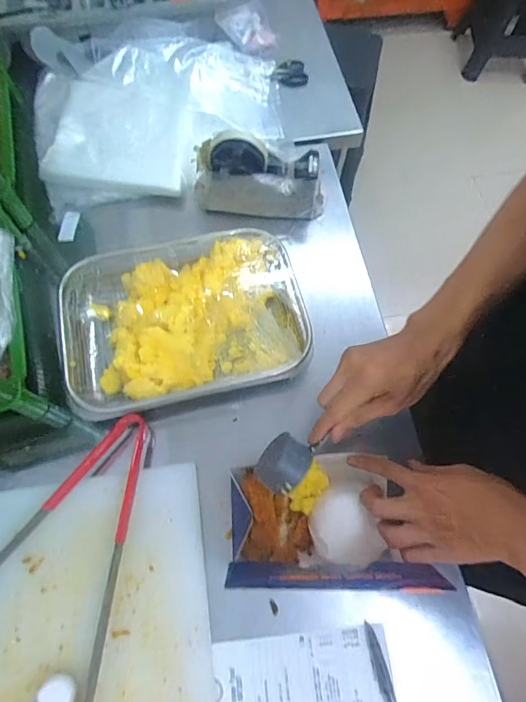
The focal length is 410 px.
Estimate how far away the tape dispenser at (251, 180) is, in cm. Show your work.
Endpoints: (198, 168), (320, 182)
Physical span ≈ 17.6 cm
Span in pixels = sqrt((320 - 198)^2 + (182 - 168)^2) = 123 px
Distance = focal length * physical span / span in pixels = 410 * 17.6 / 123 = 58.7 cm
